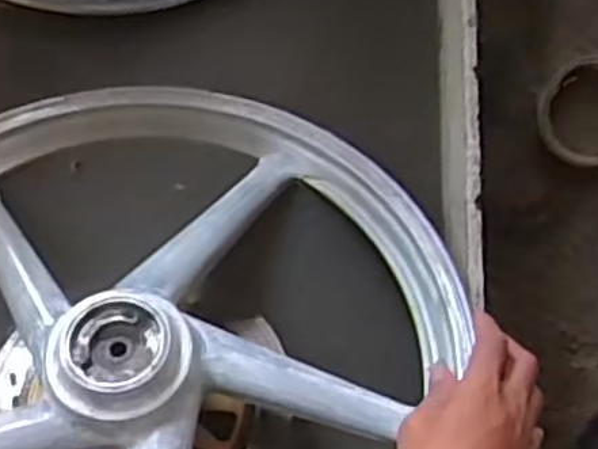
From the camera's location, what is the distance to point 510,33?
2.286 feet

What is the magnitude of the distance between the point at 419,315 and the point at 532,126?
204mm

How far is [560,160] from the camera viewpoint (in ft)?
2.207

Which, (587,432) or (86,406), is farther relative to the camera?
(587,432)

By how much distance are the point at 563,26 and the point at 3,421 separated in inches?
20.25

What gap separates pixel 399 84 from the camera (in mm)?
694

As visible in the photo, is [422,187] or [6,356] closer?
[6,356]

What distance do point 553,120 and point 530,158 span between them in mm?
39

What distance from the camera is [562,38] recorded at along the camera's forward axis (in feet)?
2.292

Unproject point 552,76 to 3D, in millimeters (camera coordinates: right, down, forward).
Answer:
(199, -115, 688)

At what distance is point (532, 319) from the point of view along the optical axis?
66.5 centimetres

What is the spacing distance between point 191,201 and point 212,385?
0.155 meters

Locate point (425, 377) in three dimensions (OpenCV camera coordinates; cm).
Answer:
(8.0, 9.8, 54.4)

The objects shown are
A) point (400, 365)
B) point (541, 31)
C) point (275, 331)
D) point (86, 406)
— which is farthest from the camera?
point (541, 31)

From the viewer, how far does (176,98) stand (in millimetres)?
646

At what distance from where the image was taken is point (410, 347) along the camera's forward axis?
22.23 inches

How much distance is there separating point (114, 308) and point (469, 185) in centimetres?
24.6

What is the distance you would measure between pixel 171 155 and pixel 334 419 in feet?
0.774

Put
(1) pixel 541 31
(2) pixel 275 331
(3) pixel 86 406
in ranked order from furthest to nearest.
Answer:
(1) pixel 541 31 > (2) pixel 275 331 > (3) pixel 86 406

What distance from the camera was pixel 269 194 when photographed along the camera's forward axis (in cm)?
61.6

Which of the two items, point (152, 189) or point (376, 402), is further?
point (152, 189)

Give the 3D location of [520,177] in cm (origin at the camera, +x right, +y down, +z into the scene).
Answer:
(17.0, -3.6, 67.1)

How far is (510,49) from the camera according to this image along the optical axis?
0.696 metres
